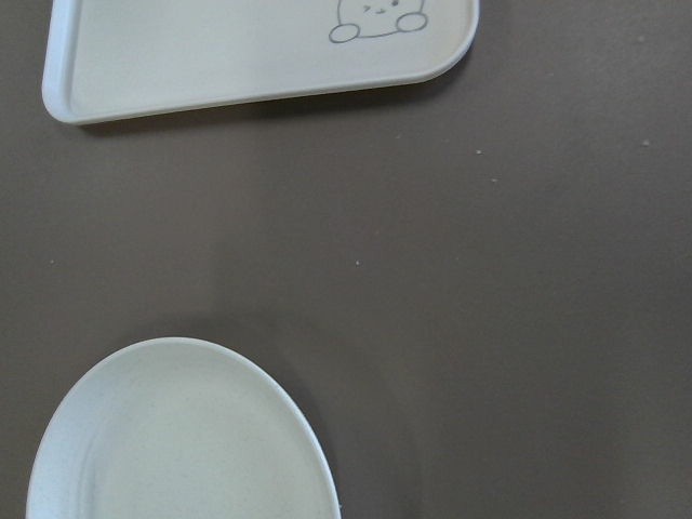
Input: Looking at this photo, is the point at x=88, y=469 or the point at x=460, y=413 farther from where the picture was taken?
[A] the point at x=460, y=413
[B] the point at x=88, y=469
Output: [B] the point at x=88, y=469
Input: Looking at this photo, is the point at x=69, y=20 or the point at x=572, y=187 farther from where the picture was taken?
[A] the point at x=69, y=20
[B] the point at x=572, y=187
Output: [A] the point at x=69, y=20
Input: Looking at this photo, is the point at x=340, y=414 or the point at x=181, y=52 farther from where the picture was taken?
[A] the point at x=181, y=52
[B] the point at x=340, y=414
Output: [A] the point at x=181, y=52
